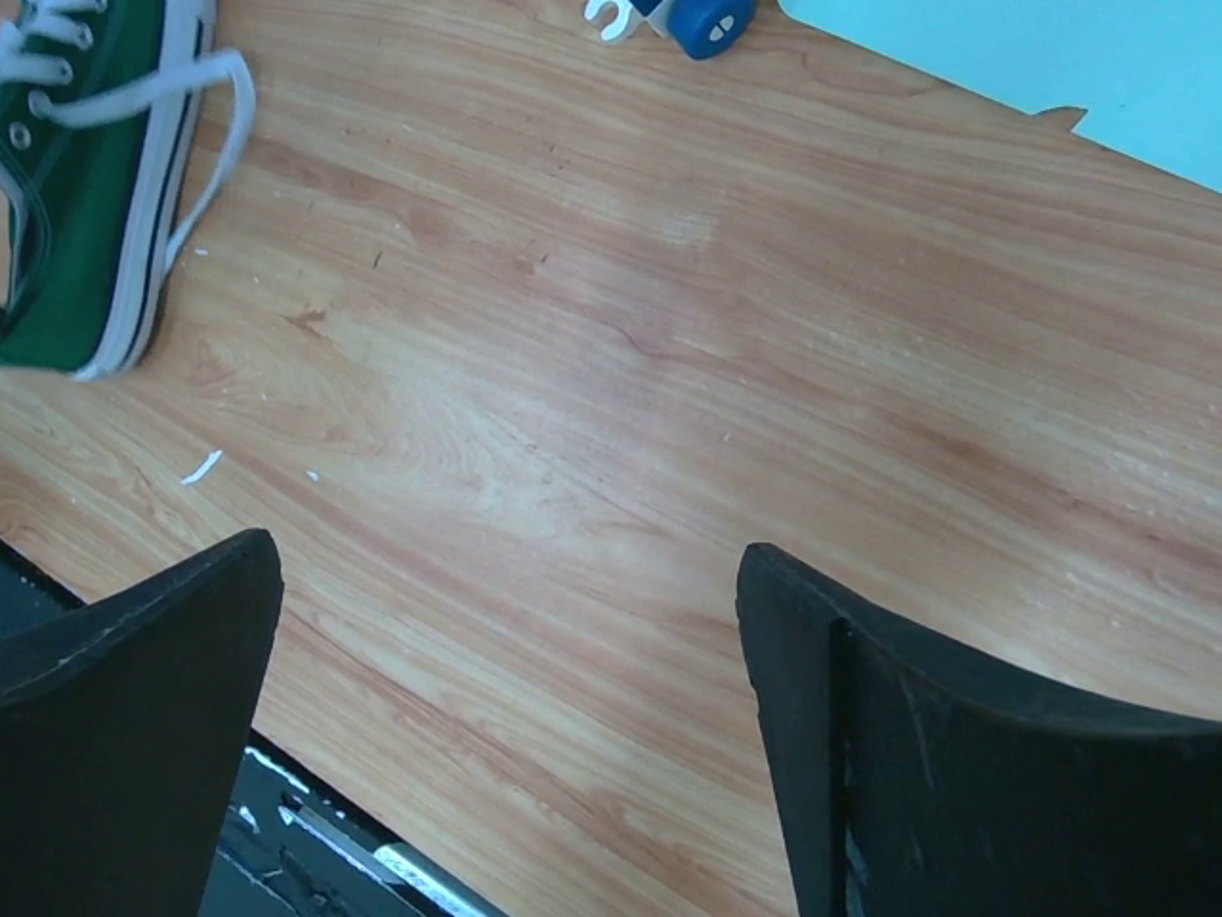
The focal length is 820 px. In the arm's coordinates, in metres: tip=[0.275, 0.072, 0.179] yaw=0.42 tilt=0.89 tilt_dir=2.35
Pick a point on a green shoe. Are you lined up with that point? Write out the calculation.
Green shoe: at (83, 109)
Spot straight below the gripper: (706, 476)
Offset right in the picture ~ -0.268 m
Offset up in the picture ~ 0.158 m
Picture right, in the arm's axes = (cos(yaw), sin(yaw)) = (cos(0.42), sin(0.42)) = (0.913, 0.408)
Picture up, in the arm's axes = (-sin(yaw), cos(yaw)) = (-0.408, 0.913)
Move = offset right * picture right + offset up * picture up = -0.268 * (0.913, 0.408) + 0.158 * (-0.408, 0.913) = (-0.309, 0.035) m
Target = tip + move = (0.275, 0.072) + (-0.309, 0.035) = (-0.034, 0.107) m
Length of the move = sqrt((-0.309)**2 + 0.035**2) = 0.311 m
Lined up (within 0.02 m)? 0.311 >= 0.02, so no
